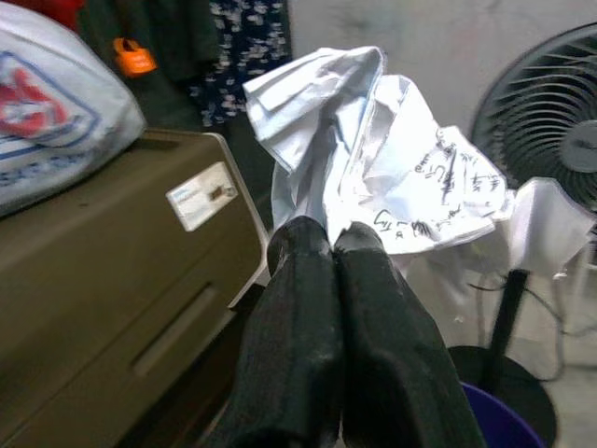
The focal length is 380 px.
(1) How far from the camera would you say the spot at (431, 321) is? (Unit: centimetres)
Solution: roughly 6.5 centimeters
(2) What's the camera depth reading for the spot at (118, 405)? (Unit: centimetres)
Solution: roughly 33.7 centimeters
(3) Distance to the spot at (505, 149) exceeds distance to the spot at (61, 279) by how much? (Unit: centimetres)
Solution: roughly 17.2 centimeters
(4) does the spot at (90, 146) sit further than 20 centimeters away from the lens
Solution: yes
(5) From the viewpoint of this shot, is the spot at (29, 181) under 20 centimeters away?
Solution: no
(6) What's the distance from my viewpoint to the spot at (129, 204)? (Unit: centimetres)
Solution: roughly 36.0 centimeters
(7) What distance is there between the spot at (129, 204) and the spot at (29, 181)? (Unit: centimetres)
Solution: roughly 10.9 centimeters
(8) How far is it from the spot at (61, 279) over to the spot at (90, 146)? (Unit: centimetres)
Solution: roughly 16.9 centimeters
